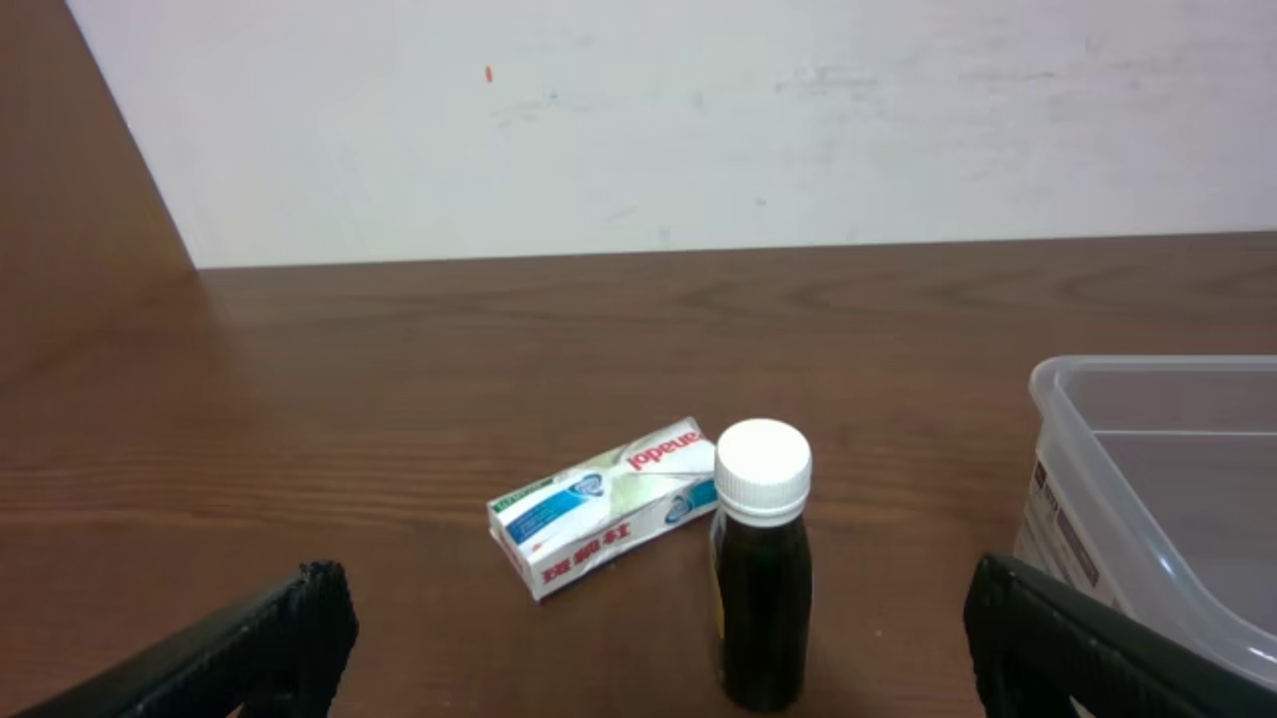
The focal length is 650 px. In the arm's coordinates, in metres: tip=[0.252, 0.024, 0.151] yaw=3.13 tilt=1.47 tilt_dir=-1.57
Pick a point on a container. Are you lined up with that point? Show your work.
Container: pixel (1150, 525)
Spot straight below the gripper: below the image
Gap right in the image ≈ 0.137 m
Gap up in the image ≈ 0.064 m
Image right, in the arm's axes = (cos(yaw), sin(yaw)) = (cos(3.13), sin(3.13)) = (-1.000, 0.012)
Image up, in the arm's axes = (-sin(yaw), cos(yaw)) = (-0.012, -1.000)
Move = gap right · image right + gap up · image up = 0.137 · (-1.000, 0.012) + 0.064 · (-0.012, -1.000) = (-0.138, -0.062) m
New position = tip + move = (0.252, 0.024) + (-0.138, -0.062) = (0.114, -0.038) m
Length of the move = √((-0.138)² + (-0.062)²) = 0.151 m
Lined up (within 0.02 m)? 0.151 ≥ 0.02, so no
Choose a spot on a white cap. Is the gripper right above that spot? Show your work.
White cap: pixel (765, 451)
Spot straight below the gripper: below the image
Gap right in the image ≈ 0.035 m
Gap up in the image ≈ 0.091 m
Image right, in the arm's axes = (cos(yaw), sin(yaw)) = (cos(3.13), sin(3.13)) = (-1.000, 0.012)
Image up, in the arm's axes = (-sin(yaw), cos(yaw)) = (-0.012, -1.000)
Move = gap right · image right + gap up · image up = 0.035 · (-1.000, 0.012) + 0.091 · (-0.012, -1.000) = (-0.036, -0.091) m
New position = tip + move = (0.252, 0.024) + (-0.036, -0.091) = (0.216, -0.067) m
Length of the move = √((-0.036)² + (-0.091)²) = 0.098 m
Lined up (within 0.02 m)? 0.098 ≥ 0.02, so no
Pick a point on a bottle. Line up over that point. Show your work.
Bottle: pixel (761, 555)
Spot straight below the gripper: below the image
Gap right in the image ≈ 0.033 m
Gap up in the image ≈ 0.076 m
Image right, in the arm's axes = (cos(yaw), sin(yaw)) = (cos(3.13), sin(3.13)) = (-1.000, 0.012)
Image up, in the arm's axes = (-sin(yaw), cos(yaw)) = (-0.012, -1.000)
Move = gap right · image right + gap up · image up = 0.033 · (-1.000, 0.012) + 0.076 · (-0.012, -1.000) = (-0.034, -0.076) m
New position = tip + move = (0.252, 0.024) + (-0.034, -0.076) = (0.218, -0.052) m
Length of the move = √((-0.034)² + (-0.076)²) = 0.083 m
Lined up before the move (within 0.02 m)? 0.083 ≥ 0.02, so no
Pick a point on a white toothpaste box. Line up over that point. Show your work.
White toothpaste box: pixel (579, 517)
Spot straight below the gripper: below the image
Gap right in the image ≈ -0.036 m
Gap up in the image ≈ 0.147 m
Image right, in the arm's axes = (cos(yaw), sin(yaw)) = (cos(3.13), sin(3.13)) = (-1.000, 0.012)
Image up, in the arm's axes = (-sin(yaw), cos(yaw)) = (-0.012, -1.000)
Move = gap right · image right + gap up · image up = -0.036 · (-1.000, 0.012) + 0.147 · (-0.012, -1.000) = (0.034, -0.147) m
New position = tip + move = (0.252, 0.024) + (0.034, -0.147) = (0.286, -0.123) m
Length of the move = √(0.034² + (-0.147)²) = 0.151 m
Lined up before the move (within 0.02 m)? 0.151 ≥ 0.02, so no
